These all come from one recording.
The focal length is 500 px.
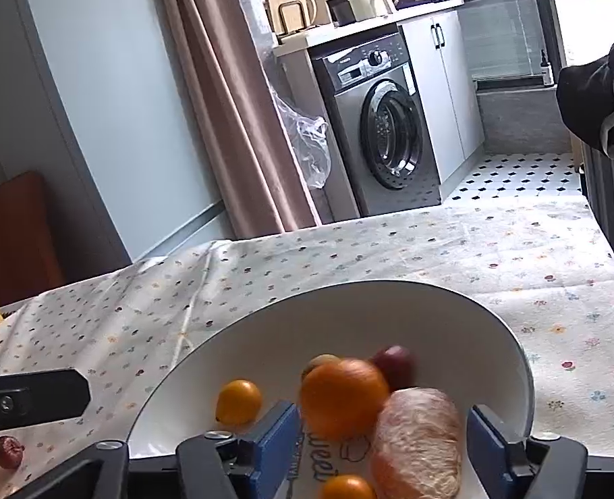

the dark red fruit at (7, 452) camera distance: 308 mm.
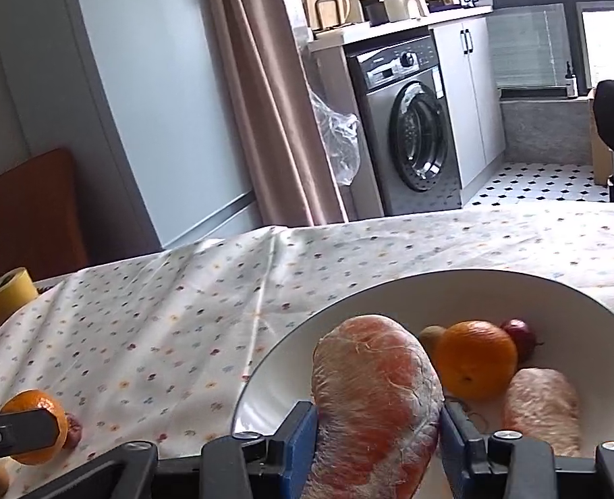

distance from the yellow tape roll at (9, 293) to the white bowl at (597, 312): 639 mm.
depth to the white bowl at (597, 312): 231 mm.
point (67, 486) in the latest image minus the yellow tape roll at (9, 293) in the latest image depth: -497 mm.
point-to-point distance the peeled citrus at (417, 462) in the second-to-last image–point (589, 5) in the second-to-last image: 2640 mm.
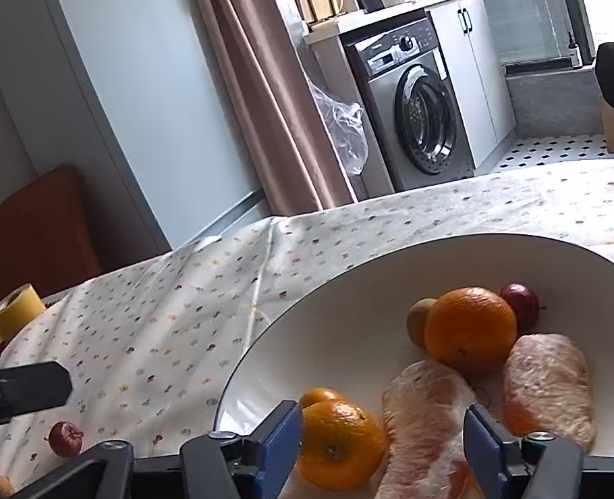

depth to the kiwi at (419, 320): 255 mm.
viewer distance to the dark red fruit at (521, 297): 232 mm.
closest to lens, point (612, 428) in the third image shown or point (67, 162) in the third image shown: Point (612, 428) in the third image shown.
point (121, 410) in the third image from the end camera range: 332 mm.
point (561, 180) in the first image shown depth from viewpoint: 2080 mm.
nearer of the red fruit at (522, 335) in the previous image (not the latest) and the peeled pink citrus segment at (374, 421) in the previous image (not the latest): The peeled pink citrus segment.
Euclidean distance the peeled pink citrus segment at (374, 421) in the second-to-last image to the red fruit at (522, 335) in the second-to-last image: 163 mm.
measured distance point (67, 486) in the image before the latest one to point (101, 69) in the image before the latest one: 1060 mm.
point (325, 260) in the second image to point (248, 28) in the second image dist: 922 mm.
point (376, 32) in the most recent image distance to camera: 1647 mm.
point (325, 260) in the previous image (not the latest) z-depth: 467 mm.
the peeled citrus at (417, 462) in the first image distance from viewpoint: 192 mm.
